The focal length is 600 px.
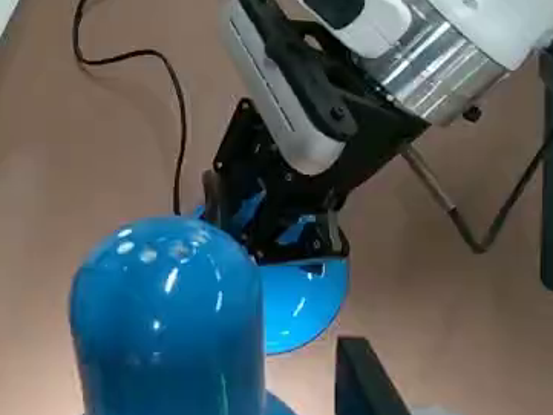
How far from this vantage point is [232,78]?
0.558 meters

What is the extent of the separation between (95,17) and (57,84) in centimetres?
8.8

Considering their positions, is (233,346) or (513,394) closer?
(233,346)

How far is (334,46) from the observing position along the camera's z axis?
13.08 inches

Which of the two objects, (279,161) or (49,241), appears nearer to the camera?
(279,161)

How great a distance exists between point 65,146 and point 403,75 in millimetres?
321

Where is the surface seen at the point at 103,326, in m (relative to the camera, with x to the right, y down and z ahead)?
(-0.041, 0.028, 0.139)

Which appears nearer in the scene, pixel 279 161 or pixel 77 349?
pixel 77 349

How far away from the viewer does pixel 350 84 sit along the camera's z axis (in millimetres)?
321

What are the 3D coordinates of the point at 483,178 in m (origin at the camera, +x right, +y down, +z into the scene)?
(0.177, -0.027, 0.543)

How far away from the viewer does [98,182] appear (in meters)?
0.503

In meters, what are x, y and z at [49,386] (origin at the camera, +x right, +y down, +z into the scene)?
(-0.169, 0.134, 0.438)

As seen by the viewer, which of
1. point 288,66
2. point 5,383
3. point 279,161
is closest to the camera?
point 288,66

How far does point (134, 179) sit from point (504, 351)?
0.323 meters

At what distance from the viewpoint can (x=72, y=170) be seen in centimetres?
50.5

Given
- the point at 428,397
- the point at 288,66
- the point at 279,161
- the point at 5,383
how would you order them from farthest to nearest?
the point at 428,397 > the point at 5,383 > the point at 279,161 > the point at 288,66

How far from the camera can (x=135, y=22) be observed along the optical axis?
0.573m

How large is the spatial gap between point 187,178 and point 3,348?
7.91 inches

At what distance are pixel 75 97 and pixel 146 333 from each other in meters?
0.448

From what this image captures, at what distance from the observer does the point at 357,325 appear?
1.584 ft

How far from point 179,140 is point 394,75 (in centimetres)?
25.4

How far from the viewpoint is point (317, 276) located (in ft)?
1.576

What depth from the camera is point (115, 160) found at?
51.3cm
